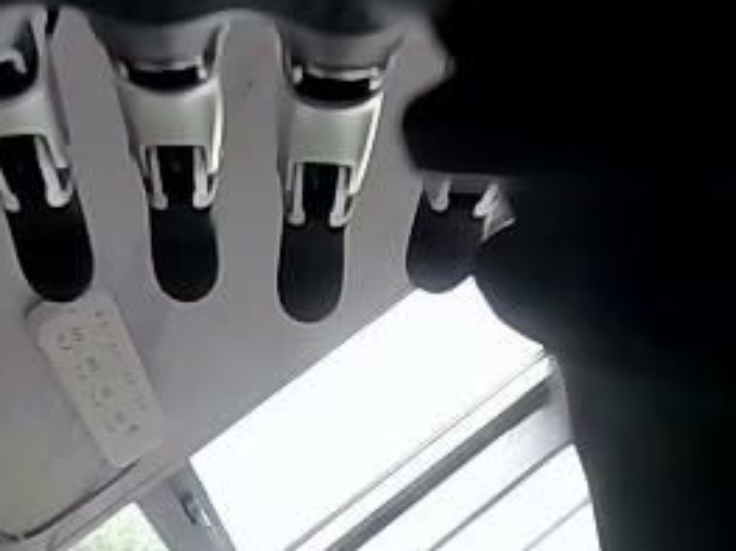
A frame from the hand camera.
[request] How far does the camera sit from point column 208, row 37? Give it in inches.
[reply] 6.2
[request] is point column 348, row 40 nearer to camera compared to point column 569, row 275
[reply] no
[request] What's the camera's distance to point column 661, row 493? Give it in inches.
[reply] 2.5
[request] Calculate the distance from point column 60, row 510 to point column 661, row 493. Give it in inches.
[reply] 35.5
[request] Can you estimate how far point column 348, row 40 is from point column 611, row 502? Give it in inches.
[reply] 3.9
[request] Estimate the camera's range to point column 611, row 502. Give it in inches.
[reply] 2.7
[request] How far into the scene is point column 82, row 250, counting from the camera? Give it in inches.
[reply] 7.1
